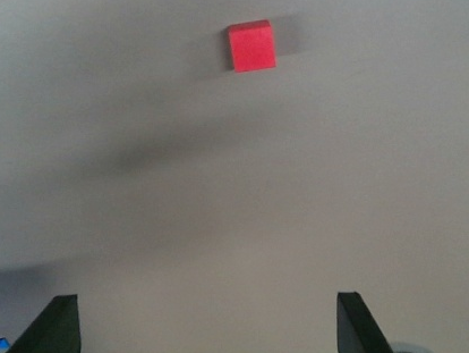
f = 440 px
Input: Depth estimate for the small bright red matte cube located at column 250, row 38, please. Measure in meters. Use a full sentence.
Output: In camera coordinates, the small bright red matte cube located at column 250, row 38 has a depth of 0.366 m.
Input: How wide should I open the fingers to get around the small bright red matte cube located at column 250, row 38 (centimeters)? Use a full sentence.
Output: The real-world width of the small bright red matte cube located at column 250, row 38 is close to 3.6 cm.
